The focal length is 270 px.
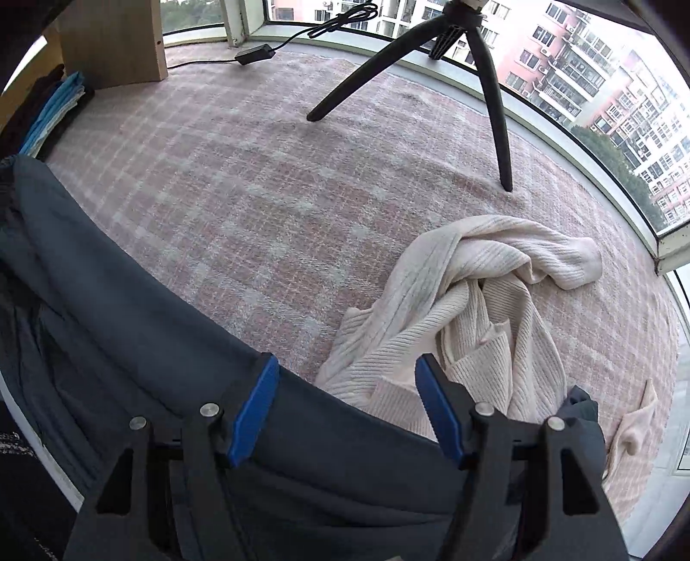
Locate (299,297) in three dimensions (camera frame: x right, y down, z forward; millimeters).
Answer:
(-32, 6, 181)

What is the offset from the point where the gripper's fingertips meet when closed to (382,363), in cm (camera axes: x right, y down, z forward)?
(1.9, 0.4, 1.2)

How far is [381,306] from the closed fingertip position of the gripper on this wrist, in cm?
4.5

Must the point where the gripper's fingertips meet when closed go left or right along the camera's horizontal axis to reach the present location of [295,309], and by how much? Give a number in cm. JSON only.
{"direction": "left", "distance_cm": 3.6}

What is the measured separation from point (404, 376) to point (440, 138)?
9.02 inches

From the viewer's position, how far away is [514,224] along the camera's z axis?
0.635ft

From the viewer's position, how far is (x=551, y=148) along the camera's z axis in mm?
254

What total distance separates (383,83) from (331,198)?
0.188m

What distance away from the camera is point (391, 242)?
0.196 meters

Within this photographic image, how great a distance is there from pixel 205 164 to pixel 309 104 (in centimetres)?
12.4

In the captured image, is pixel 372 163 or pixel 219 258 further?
pixel 372 163

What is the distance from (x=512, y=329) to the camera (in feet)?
0.553

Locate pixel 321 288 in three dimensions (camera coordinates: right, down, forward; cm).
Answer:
(-1.8, -0.1, 18.4)

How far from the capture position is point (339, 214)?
0.651ft

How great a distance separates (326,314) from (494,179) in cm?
21.2

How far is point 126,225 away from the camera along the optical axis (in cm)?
18.4

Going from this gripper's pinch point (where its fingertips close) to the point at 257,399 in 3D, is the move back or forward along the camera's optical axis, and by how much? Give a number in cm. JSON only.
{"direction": "back", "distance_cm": 4.0}

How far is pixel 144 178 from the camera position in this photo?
197 millimetres

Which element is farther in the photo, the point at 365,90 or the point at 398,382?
the point at 365,90

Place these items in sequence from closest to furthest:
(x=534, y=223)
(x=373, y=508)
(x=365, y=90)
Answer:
(x=373, y=508)
(x=534, y=223)
(x=365, y=90)

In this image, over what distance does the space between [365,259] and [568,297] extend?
21.5 centimetres

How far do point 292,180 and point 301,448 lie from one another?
192mm

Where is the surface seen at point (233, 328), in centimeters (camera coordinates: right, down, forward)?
(-7.8, 2.7, 17.3)

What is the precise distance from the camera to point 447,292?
16.1 centimetres

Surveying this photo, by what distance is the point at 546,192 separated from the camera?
0.231m

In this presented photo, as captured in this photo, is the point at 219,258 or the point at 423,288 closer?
the point at 423,288

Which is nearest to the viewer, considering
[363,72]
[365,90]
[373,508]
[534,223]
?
[373,508]
